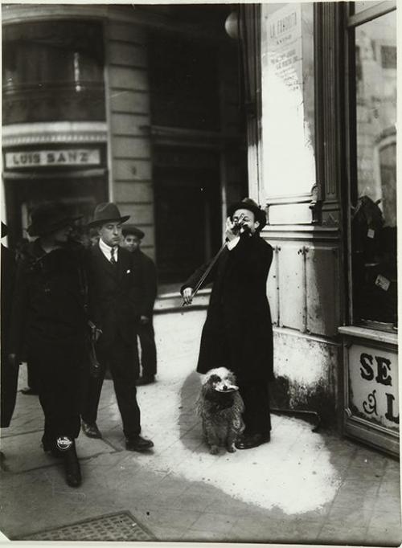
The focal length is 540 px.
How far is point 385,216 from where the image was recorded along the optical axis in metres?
4.07

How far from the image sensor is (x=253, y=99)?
182 inches

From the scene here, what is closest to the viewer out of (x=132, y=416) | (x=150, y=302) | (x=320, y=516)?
(x=320, y=516)

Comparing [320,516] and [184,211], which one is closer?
[320,516]

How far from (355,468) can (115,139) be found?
3.72 meters

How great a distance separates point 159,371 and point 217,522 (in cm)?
168

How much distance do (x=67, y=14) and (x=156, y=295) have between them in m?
2.40

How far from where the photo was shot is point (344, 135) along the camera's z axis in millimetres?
4141

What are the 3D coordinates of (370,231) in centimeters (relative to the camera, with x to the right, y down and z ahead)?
(127, -32, 409)

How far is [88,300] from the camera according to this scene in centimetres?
409

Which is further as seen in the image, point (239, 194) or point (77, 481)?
point (239, 194)

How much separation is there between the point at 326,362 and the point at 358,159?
163 centimetres

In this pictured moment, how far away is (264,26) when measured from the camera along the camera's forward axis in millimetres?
4383

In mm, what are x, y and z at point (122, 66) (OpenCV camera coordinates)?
(-747, -1981, 5191)

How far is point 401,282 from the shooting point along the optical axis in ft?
12.1

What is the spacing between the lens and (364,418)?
13.4 feet

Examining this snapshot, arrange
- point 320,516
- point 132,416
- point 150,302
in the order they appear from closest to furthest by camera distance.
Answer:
point 320,516
point 132,416
point 150,302

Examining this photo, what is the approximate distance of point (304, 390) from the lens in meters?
4.53

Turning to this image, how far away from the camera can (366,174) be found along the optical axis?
441 cm

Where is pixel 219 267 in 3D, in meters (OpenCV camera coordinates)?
(0.15, -0.05, 4.28)

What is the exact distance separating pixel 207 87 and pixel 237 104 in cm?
57

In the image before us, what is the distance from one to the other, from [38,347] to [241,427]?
1634 mm

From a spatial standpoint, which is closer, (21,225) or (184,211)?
(21,225)
